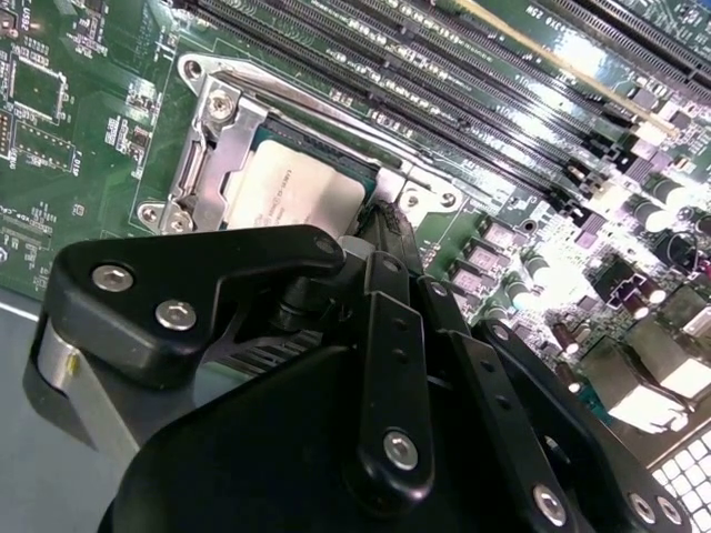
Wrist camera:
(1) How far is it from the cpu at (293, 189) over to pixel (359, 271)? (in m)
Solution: Approximately 0.043 m.
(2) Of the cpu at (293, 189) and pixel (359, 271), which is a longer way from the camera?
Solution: The cpu at (293, 189).
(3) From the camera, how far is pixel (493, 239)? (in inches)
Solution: Approximately 6.2 in.
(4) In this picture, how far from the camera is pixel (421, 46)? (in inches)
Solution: Approximately 5.2 in.
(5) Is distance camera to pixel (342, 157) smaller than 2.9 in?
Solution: No.
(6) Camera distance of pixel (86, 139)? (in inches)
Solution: Approximately 6.0 in.
